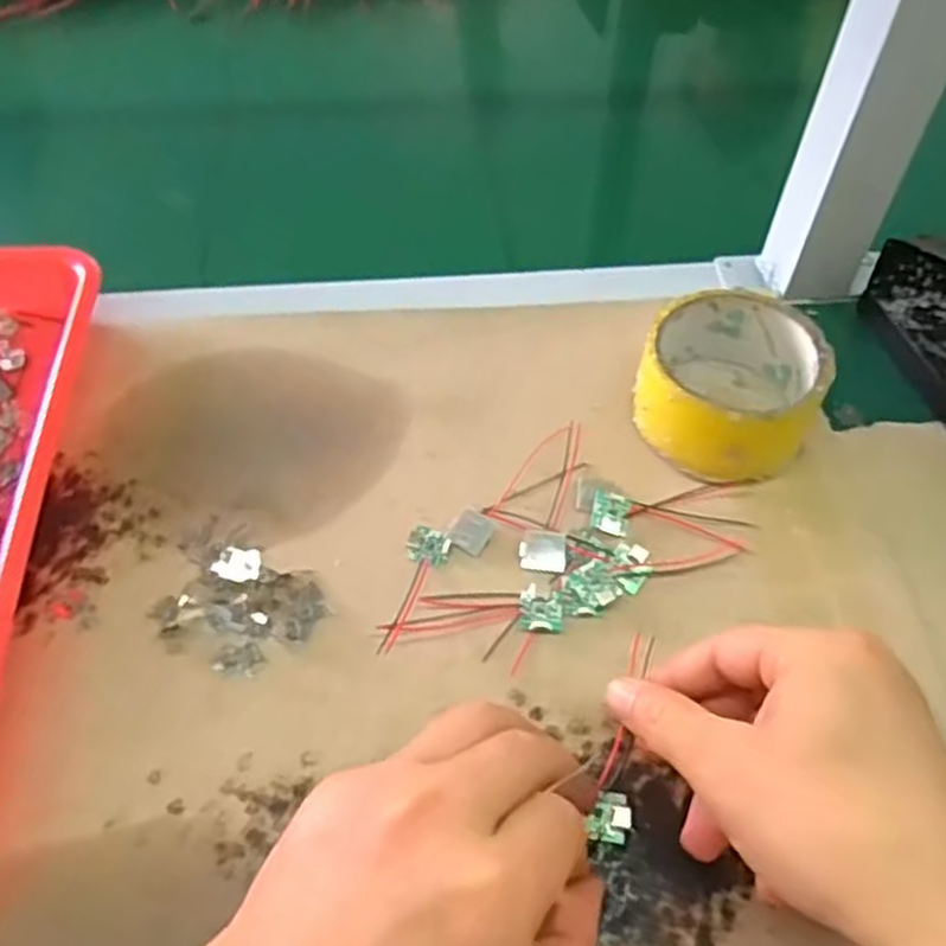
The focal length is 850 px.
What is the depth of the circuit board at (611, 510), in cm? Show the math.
Edge pixels: (614, 492), (605, 534)
True size ~ 2.0 cm
Apparent size = sqrt((614 - 605)**2 + (534 - 492)**2) = 43 px
Distance from the camera = focal length * true size / apparent size = 850 * 2.0 / 43 = 39.5 cm
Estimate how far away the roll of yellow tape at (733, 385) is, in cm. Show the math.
Edge pixels: (634, 381), (833, 381)
True size ~ 9.7 cm
Apparent size = 833 - 634 = 199 px
Distance from the camera = focal length * true size / apparent size = 850 * 9.7 / 199 = 41.4 cm
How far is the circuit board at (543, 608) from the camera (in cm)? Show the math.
Edge pixels: (534, 583), (534, 633)
True size ~ 2.1 cm
Apparent size = 633 - 583 = 50 px
Distance from the camera = focal length * true size / apparent size = 850 * 2.1 / 50 = 35.7 cm
